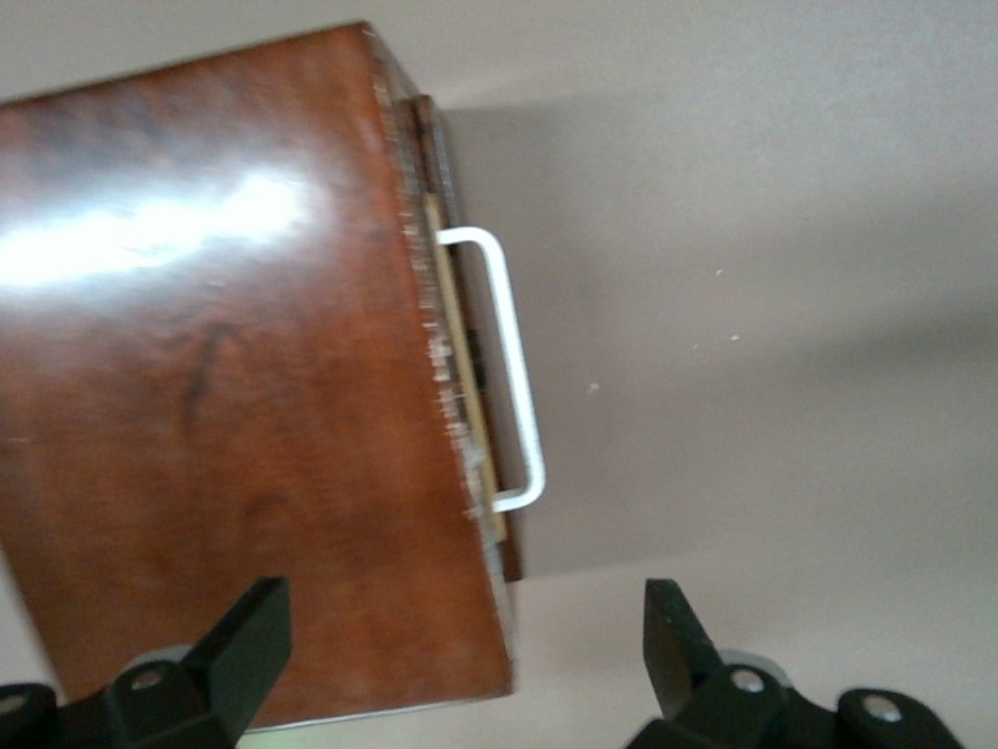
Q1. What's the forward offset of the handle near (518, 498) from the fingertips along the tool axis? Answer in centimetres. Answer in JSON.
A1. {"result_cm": 19.8}

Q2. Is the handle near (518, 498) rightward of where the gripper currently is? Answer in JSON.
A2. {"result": true}

